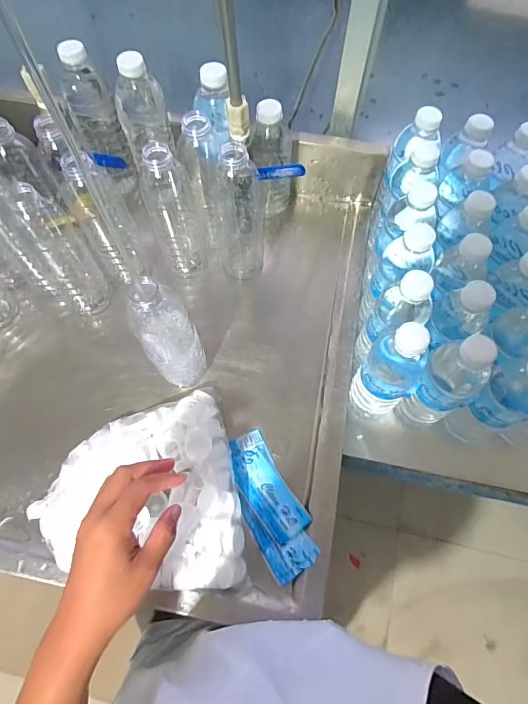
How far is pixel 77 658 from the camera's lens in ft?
0.982

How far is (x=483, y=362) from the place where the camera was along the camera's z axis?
1.338ft

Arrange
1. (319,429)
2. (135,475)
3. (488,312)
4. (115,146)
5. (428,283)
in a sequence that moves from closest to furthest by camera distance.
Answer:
(135,475), (428,283), (488,312), (319,429), (115,146)

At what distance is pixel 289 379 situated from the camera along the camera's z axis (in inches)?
22.31

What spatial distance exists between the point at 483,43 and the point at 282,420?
50.2 centimetres

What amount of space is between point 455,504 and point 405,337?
3.669 feet

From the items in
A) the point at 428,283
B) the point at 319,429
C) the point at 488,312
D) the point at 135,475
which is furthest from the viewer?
the point at 319,429

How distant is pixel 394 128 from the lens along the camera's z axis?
0.607 meters

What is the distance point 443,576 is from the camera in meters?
1.252

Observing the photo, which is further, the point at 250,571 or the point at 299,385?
the point at 299,385

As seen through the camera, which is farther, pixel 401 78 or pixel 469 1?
pixel 401 78

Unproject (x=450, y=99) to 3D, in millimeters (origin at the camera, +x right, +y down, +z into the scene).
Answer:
(241, -326, 551)

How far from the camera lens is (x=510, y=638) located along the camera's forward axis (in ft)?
3.888

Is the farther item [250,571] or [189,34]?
[189,34]

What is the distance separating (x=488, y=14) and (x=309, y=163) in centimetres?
25.5

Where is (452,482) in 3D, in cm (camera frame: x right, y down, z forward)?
(26.3, 18.2, 59.4)

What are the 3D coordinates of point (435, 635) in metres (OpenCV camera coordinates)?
(0.481, 0.791, 1.191)

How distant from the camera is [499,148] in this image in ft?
1.871

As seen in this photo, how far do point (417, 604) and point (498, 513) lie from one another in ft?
1.205

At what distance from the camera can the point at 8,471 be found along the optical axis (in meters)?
0.558

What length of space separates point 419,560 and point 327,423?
98.1 centimetres

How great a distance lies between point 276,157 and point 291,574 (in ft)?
1.691

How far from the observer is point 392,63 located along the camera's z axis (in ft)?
1.744
